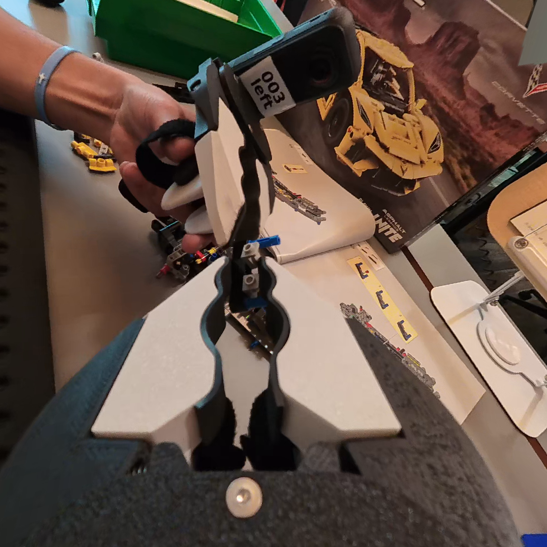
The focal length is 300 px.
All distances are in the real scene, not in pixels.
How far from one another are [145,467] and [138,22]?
0.563 metres

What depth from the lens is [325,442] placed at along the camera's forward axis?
6.3 centimetres

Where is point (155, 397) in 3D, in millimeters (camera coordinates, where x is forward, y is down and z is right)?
(66, 30, -28)

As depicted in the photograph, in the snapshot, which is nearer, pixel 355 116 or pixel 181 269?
pixel 181 269

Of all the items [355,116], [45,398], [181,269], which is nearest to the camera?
[45,398]

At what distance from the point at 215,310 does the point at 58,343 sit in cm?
19.0

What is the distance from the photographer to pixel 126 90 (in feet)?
0.778

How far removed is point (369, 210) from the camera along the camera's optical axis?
503 mm

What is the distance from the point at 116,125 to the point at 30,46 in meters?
0.106

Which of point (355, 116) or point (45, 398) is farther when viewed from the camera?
point (355, 116)

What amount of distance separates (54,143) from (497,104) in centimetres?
49.7

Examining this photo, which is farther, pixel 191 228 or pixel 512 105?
pixel 512 105

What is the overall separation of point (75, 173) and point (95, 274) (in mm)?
129

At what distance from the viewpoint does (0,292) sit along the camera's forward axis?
197 millimetres

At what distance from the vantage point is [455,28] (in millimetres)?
385

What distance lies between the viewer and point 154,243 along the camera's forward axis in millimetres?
306

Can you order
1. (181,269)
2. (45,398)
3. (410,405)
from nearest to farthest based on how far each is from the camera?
(410,405) → (45,398) → (181,269)

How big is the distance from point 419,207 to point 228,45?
39.2 cm

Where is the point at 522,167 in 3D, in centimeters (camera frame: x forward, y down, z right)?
(138.6, -43.5, 103.5)

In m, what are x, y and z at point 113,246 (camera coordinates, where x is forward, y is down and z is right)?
(0.282, -0.025, -0.158)

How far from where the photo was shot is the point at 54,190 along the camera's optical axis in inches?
11.28

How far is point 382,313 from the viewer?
0.404 metres

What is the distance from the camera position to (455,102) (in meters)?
0.399
